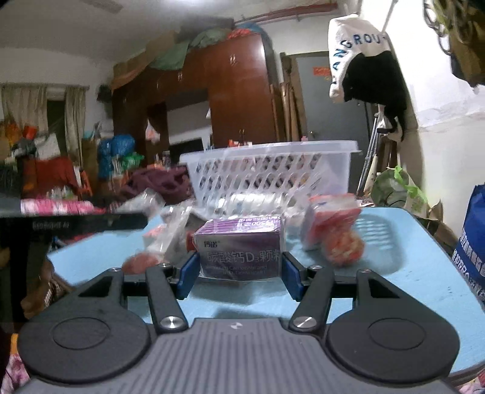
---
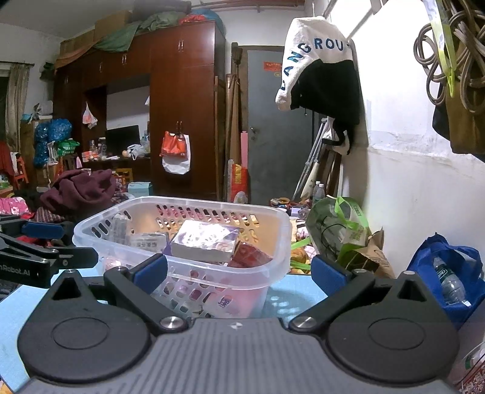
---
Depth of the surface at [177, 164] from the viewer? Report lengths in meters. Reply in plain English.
Maybe 2.39 m.
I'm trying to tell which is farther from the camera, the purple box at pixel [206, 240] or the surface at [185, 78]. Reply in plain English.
Probably the surface at [185, 78].
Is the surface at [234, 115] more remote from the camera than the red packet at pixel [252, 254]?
yes
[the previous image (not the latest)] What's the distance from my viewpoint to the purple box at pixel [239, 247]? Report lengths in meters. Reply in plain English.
It's 0.12 m away.
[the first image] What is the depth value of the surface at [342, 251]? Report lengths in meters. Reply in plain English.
Somewhere near 0.21 m.
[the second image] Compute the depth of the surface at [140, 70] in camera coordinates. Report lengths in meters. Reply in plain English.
I'd say 2.18 m.
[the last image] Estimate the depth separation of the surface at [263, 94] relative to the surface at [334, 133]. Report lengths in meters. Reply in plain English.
That's about 1.25 m.
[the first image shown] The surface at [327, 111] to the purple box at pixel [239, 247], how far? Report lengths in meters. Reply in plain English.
I get 2.75 m.
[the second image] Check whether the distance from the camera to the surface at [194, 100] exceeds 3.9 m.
no
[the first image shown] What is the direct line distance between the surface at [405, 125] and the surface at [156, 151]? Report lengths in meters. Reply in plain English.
Estimated: 3.26 m.
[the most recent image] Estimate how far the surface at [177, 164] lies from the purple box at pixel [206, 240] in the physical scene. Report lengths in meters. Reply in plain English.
approx 2.29 m
